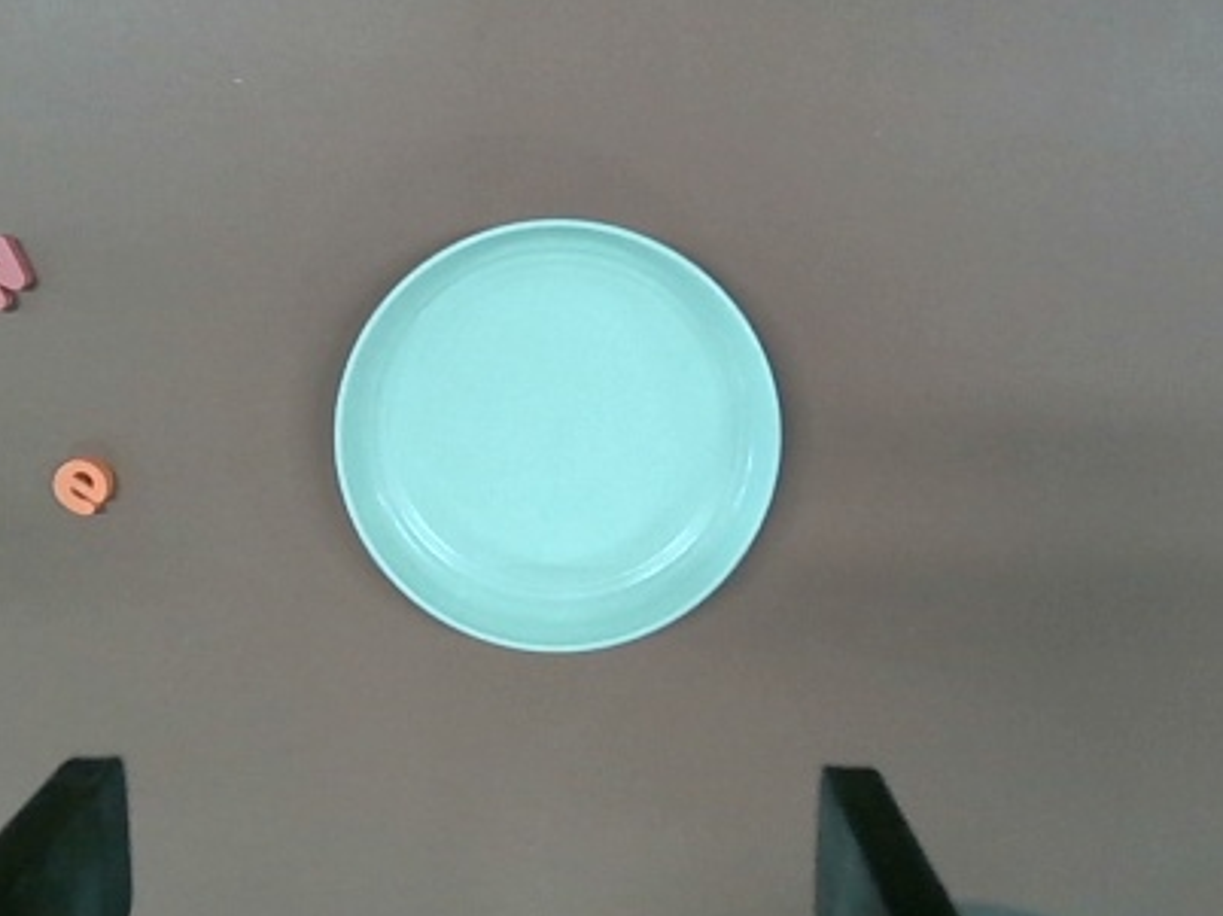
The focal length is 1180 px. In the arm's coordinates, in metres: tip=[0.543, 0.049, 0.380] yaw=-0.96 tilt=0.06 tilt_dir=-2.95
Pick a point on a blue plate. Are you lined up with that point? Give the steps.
Blue plate: at (558, 403)
Going straight down, the gripper lands at: (548, 357)
Offset right in the image ~ 0.005 m
Offset up in the image ~ -0.021 m
Image right, in the arm's axes = (cos(yaw), sin(yaw)) = (cos(-0.96), sin(-0.96)) = (0.574, -0.819)
Image up, in the arm's axes = (-sin(yaw), cos(yaw)) = (0.819, 0.574)
Move = offset right * image right + offset up * image up = 0.005 * (0.574, -0.819) + (-0.021) * (0.819, 0.574) = (-0.014, -0.016) m
Goal = tip + move = (0.543, 0.049) + (-0.014, -0.016) = (0.529, 0.033) m
Length of the move = sqrt((-0.014)**2 + (-0.016)**2) = 0.021 m
Lined up (within 0.02 m)? 0.021 >= 0.02, so no
